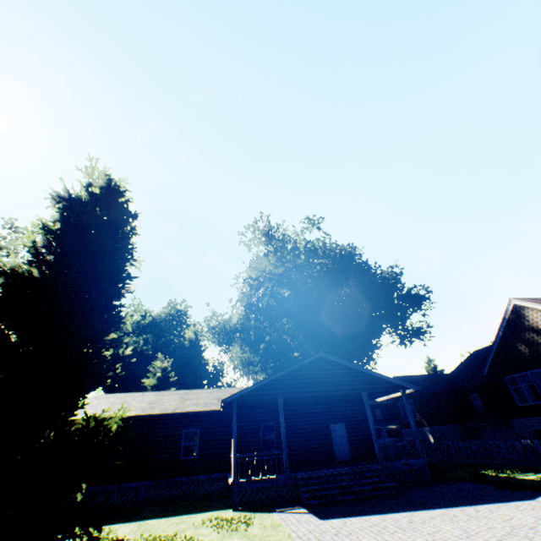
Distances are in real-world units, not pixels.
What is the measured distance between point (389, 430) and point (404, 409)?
19.7 m

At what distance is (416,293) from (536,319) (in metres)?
17.1

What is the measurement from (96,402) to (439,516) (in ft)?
68.4

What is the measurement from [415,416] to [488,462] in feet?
49.7

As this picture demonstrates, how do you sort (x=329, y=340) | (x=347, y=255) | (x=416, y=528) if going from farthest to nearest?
1. (x=347, y=255)
2. (x=329, y=340)
3. (x=416, y=528)

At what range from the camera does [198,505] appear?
14.0 m

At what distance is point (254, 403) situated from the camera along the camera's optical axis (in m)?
16.4

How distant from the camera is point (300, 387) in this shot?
50.0 ft

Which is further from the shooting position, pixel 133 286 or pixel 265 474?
pixel 265 474

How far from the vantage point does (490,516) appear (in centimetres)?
842

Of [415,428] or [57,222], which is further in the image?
[415,428]

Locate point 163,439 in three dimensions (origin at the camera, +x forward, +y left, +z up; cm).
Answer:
(1700, 672, -1060)

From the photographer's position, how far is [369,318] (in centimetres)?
3534

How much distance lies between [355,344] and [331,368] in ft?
73.7

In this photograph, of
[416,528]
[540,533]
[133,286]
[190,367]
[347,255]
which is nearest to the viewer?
[540,533]

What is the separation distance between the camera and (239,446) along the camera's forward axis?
17.5 metres

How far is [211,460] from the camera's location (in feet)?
55.2

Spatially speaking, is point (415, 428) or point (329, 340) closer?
point (415, 428)

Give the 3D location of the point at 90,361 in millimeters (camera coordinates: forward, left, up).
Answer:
(8031, 5358, -2698)

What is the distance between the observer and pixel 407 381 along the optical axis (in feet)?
107

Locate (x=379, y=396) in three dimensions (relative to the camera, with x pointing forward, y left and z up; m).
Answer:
(18.11, -7.27, -8.40)

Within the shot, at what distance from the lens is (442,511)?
926cm

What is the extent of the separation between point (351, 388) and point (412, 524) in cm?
747
